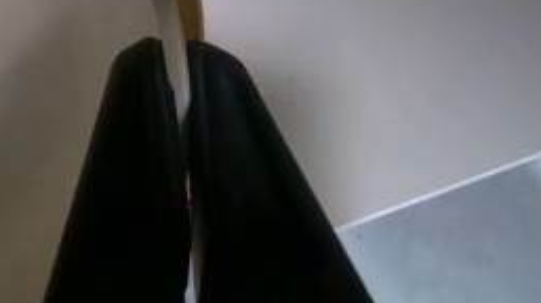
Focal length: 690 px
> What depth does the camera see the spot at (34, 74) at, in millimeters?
152 mm
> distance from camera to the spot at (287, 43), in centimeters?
18.1 cm
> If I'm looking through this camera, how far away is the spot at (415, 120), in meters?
0.175 m
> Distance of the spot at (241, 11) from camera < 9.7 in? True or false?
True
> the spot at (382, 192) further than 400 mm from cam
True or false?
False
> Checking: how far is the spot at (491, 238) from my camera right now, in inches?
21.9 in
